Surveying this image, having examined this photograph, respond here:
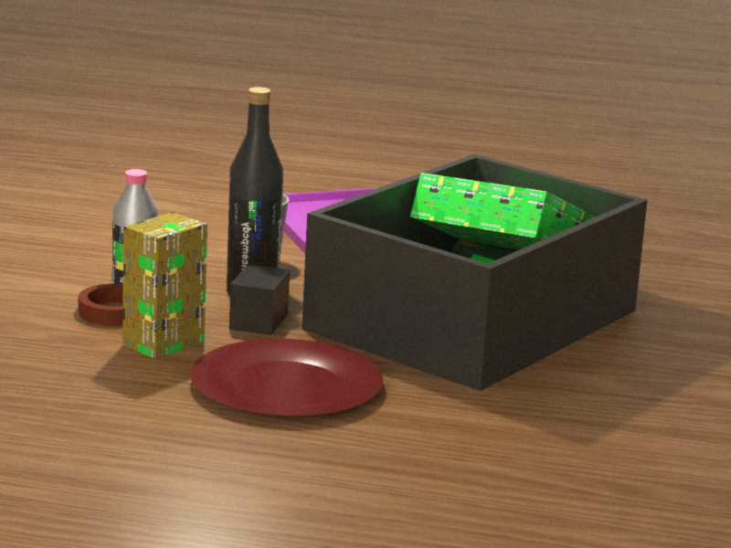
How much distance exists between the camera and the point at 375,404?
2462mm

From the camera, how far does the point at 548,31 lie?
4.459 meters

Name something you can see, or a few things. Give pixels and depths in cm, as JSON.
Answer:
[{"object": "plate", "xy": [286, 376], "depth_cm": 251.8}]

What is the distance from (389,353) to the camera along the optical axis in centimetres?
259.7

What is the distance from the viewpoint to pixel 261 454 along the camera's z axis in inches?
90.90

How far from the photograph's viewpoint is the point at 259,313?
2.650 m

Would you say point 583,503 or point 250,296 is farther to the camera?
point 250,296

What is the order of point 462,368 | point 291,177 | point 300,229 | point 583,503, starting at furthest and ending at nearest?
point 291,177, point 300,229, point 462,368, point 583,503

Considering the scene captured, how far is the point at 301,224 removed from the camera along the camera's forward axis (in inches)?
121.68

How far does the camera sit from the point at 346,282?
261.2cm

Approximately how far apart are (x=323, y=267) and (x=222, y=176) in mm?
721

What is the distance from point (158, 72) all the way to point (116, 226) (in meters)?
1.252

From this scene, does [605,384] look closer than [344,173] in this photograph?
Yes

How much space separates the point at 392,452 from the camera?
2.332 meters

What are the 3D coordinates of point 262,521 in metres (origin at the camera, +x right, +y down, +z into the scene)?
(-0.114, 0.275, 2.149)

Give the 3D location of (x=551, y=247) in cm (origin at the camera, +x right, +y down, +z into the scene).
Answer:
(24.7, -3.5, 257.1)

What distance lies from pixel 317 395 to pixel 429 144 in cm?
116.7

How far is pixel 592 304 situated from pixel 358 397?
432mm
